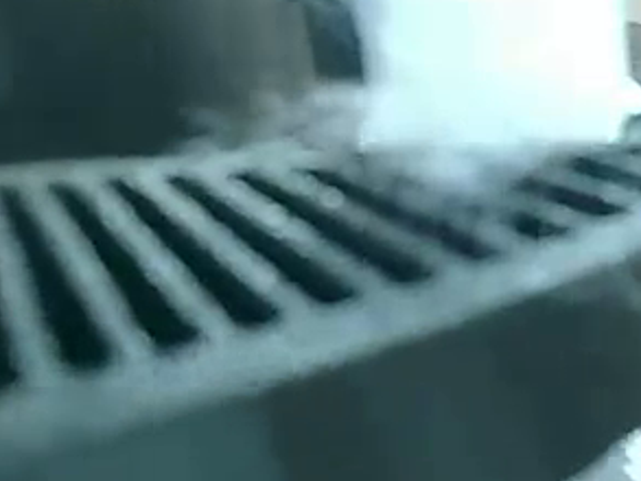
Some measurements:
Checking: how far is the surface at (x=261, y=95) from my camera right now, in inches? Roughly is fine. Answer in JSON. Answer: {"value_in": 4}
Checking: how far is the surface at (x=574, y=346) from my camera right now, in inches? Roughly is fine. Answer in JSON. Answer: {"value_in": 2}
Checking: how far is the surface at (x=97, y=130) from my camera right now, in inches? Roughly is fine. Answer in JSON. Answer: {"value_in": 4}
Checking: how far is the surface at (x=563, y=294) from my camera right now, in inches? Roughly is fine. Answer in JSON. Answer: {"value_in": 2}
Checking: how far is the surface at (x=285, y=71) from my camera right now, in inches? Roughly is fine. Answer in JSON. Answer: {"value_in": 4}
Checking: how far is the surface at (x=320, y=86) from my camera right now, in inches? Roughly is fine. Answer in JSON. Answer: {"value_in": 4}
How far is the surface at (x=285, y=71) from the surface at (x=40, y=442), in inches? Roughly is fine. Answer in JSON. Answer: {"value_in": 2}
